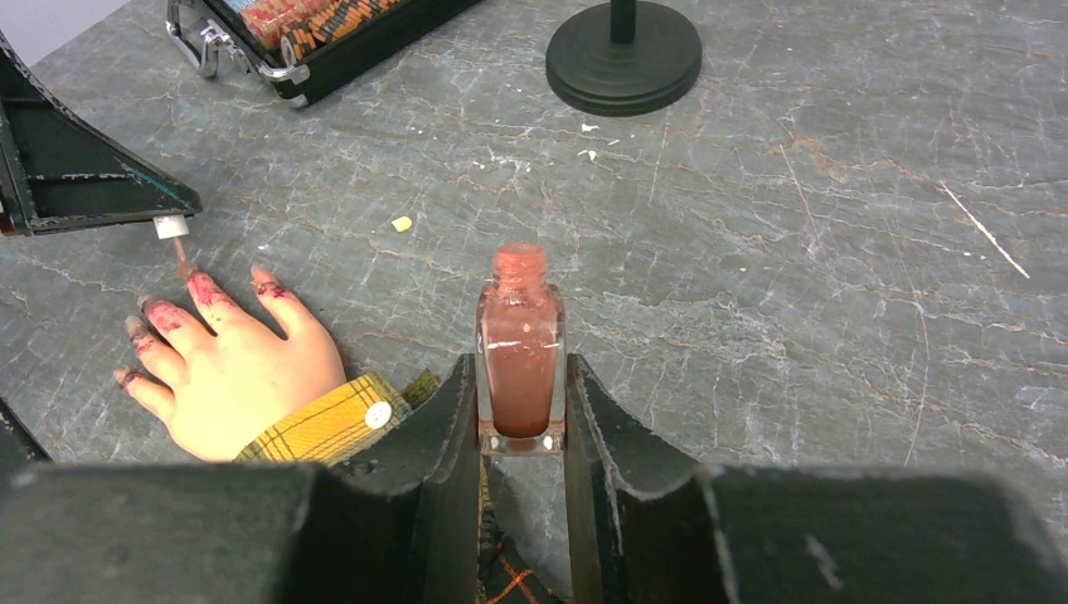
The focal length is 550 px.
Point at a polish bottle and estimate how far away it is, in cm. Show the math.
Position in the image: (520, 351)
Edge pixels: (520, 243), (520, 454)
Apparent size = 454 − 243 = 211 px
Physical size ≈ 4.8 cm
Distance from the camera = focal length × physical size / apparent size = 550 × 4.8 / 211 = 12.5 cm
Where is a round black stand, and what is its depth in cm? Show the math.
Position in the image: (625, 47)
Edge pixels: (547, 58), (700, 58)
Apparent size = 700 − 547 = 153 px
Physical size ≈ 10.6 cm
Distance from the camera = focal length × physical size / apparent size = 550 × 10.6 / 153 = 38.1 cm
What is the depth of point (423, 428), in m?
0.09
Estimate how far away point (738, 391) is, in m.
0.27
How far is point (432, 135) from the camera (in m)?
0.38
